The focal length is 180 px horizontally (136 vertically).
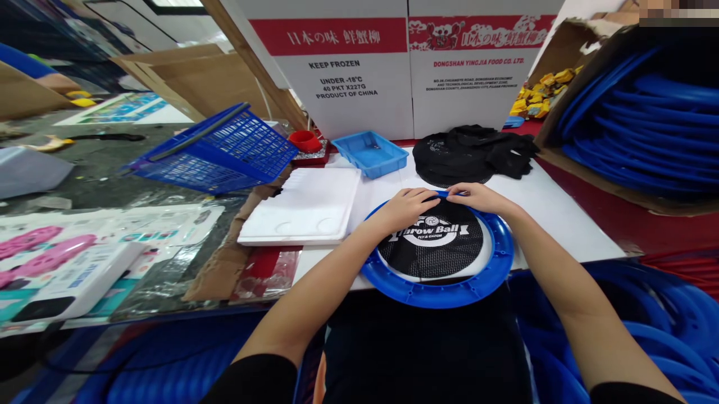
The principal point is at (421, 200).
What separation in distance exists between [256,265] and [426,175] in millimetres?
431

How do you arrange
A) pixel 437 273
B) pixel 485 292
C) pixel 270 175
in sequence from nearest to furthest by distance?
pixel 485 292 → pixel 437 273 → pixel 270 175

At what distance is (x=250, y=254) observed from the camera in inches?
13.91

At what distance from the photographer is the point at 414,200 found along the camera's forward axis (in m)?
0.346

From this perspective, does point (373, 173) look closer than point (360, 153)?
Yes

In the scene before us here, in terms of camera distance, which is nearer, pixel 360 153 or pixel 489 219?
pixel 489 219

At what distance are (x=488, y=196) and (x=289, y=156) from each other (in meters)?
0.446

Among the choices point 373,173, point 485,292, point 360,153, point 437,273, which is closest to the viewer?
point 485,292

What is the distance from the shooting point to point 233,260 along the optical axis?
12.61 inches

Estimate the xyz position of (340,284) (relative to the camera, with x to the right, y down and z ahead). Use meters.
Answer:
(-0.122, 0.167, 0.272)

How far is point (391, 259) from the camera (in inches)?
13.41

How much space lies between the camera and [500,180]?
48.8cm

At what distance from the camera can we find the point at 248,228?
0.340 metres

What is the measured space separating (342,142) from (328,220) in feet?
1.041

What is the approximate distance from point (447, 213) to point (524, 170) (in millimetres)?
298

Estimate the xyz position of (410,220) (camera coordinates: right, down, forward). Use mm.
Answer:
(-21, 49, 340)

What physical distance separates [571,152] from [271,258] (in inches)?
32.24

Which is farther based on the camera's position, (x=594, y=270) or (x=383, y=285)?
(x=594, y=270)

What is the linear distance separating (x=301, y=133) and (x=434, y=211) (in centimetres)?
47.8

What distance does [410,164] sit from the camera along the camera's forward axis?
0.525 metres

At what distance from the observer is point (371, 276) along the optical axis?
30.3 centimetres

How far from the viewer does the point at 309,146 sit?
529 mm

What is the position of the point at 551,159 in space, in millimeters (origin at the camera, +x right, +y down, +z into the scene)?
(391, -162, 548)
